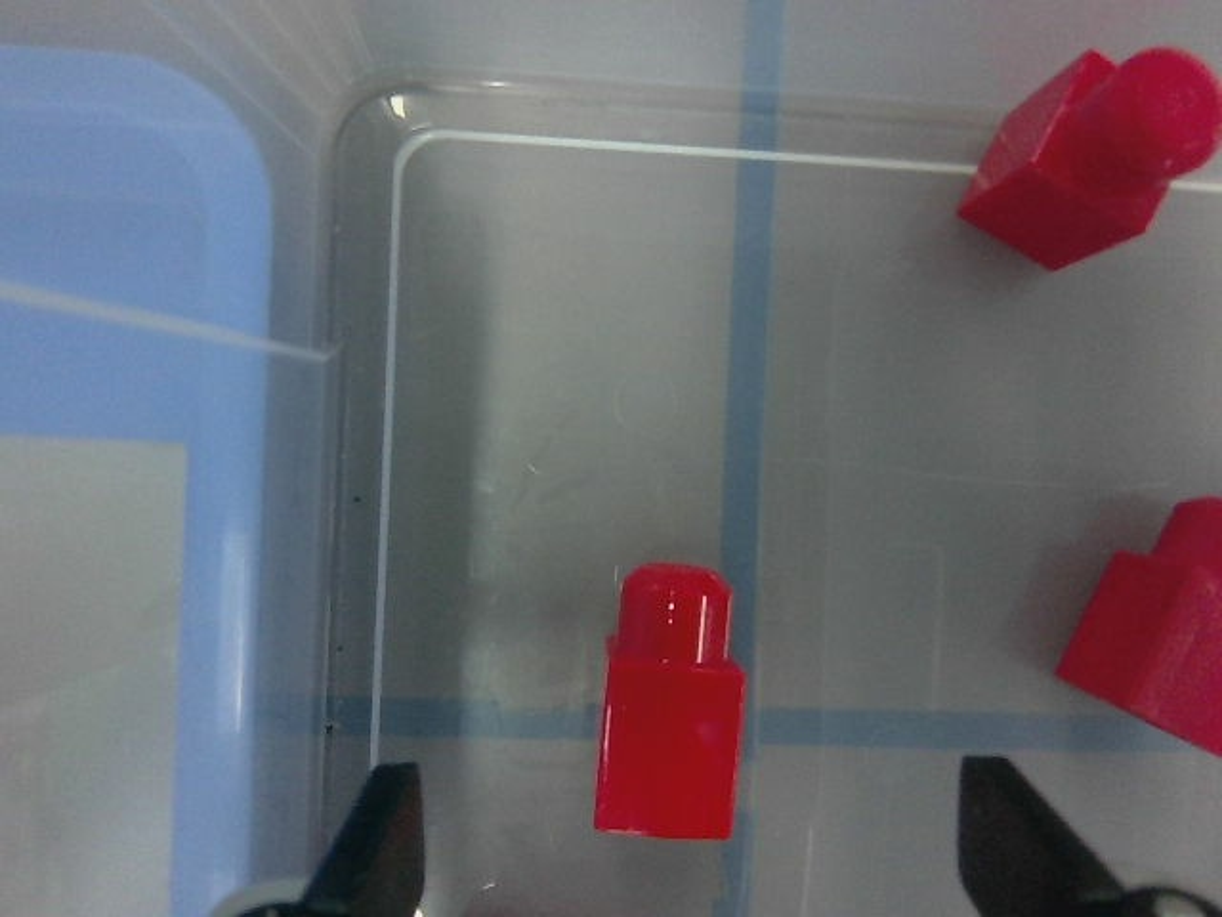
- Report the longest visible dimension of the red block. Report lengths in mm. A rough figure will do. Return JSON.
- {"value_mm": 61}
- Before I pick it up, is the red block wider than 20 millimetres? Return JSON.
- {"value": true}
